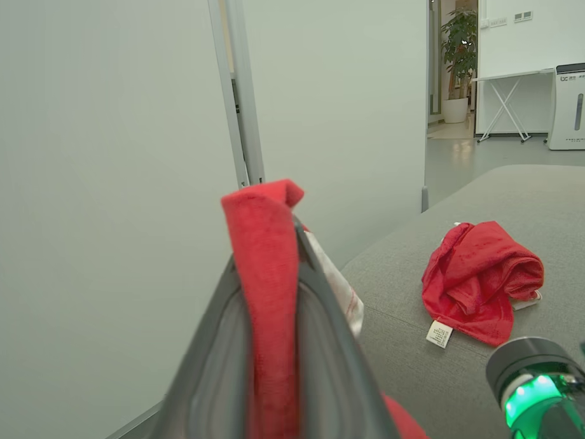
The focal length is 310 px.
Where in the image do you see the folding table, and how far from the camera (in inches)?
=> column 512, row 80, 120.0 in
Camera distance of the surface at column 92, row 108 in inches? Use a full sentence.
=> The surface at column 92, row 108 has a depth from the camera of 18.3 in.
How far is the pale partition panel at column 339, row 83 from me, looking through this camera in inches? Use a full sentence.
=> Measured from the camera, the pale partition panel at column 339, row 83 is 34.7 in away.
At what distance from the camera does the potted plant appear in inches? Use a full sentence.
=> In this image, the depth of the potted plant is roughly 165.5 in.
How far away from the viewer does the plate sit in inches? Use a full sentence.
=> I don't see a plate.
